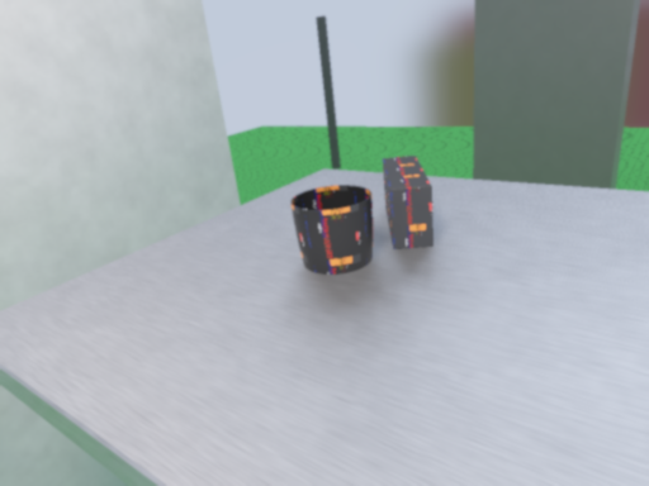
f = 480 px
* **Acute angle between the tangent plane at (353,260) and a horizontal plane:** 84 deg
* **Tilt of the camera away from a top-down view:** 67 deg
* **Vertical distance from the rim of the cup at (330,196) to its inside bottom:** 6.6 centimetres
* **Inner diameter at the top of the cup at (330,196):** 8.0 centimetres
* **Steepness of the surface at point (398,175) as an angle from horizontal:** 0 deg
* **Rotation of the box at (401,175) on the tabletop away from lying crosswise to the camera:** 87 deg
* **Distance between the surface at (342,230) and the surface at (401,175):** 12.1 centimetres
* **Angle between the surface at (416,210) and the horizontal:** 90 deg
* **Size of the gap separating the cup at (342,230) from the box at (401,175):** 2.0 centimetres
